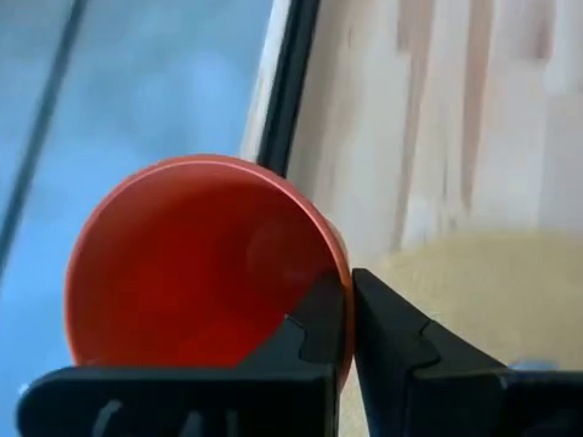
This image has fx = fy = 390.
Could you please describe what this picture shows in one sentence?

A black gripper holds a reddish-orange cup by its rim, with a pale wooden surface, a round beige object and a bluish tiled area blurred behind it.

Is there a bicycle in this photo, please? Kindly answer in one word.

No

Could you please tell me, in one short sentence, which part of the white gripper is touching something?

The gripper is actually black, and its fingers are touching the rim.

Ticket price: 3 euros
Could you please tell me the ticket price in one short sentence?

The ticket price is 3 euros.

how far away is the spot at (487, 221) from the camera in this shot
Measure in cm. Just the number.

26.5

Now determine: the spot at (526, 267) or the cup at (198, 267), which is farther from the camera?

spot at (526, 267)

